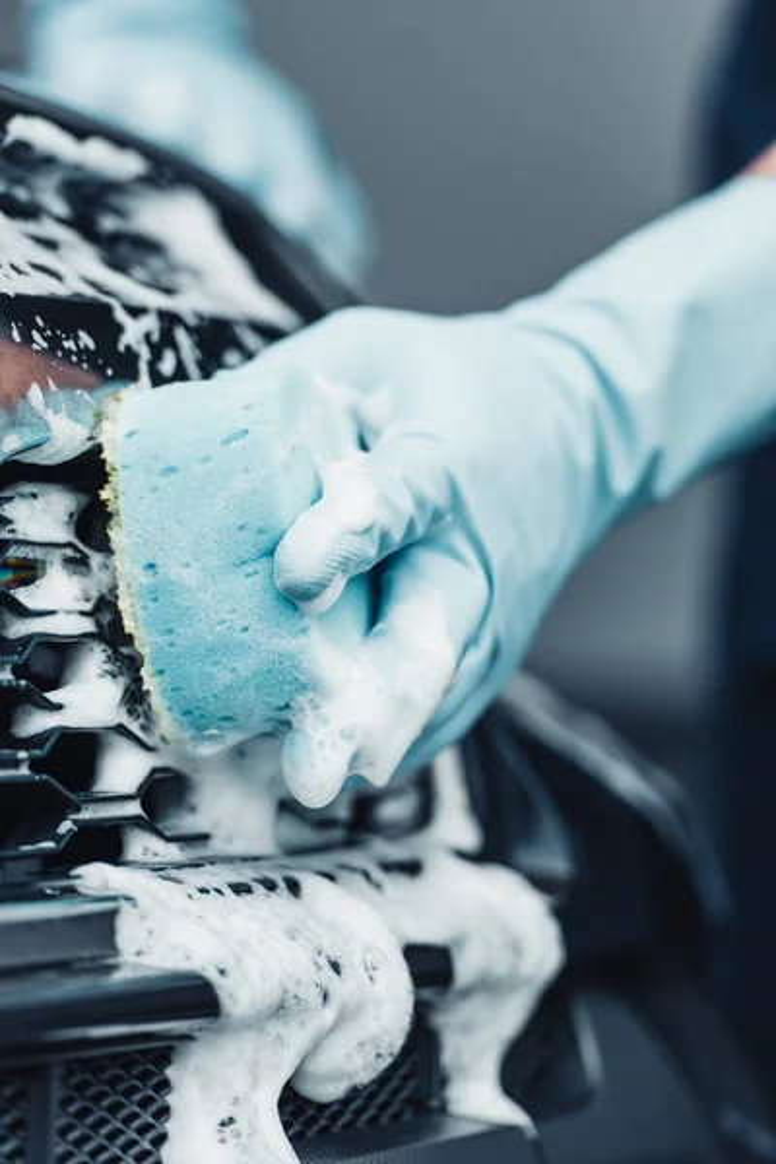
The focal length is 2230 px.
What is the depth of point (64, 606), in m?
0.586
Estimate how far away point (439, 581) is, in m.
0.627
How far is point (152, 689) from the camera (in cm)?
58.2
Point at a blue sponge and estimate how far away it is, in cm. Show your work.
Position in the image: (222, 546)
Endpoints: (222, 375), (222, 743)
Apparent span = 743 - 375 = 368 px
True span ~ 9.5 cm
Depth = focal length * true span / apparent span = 2230 * 9.5 / 368 = 57.6 cm
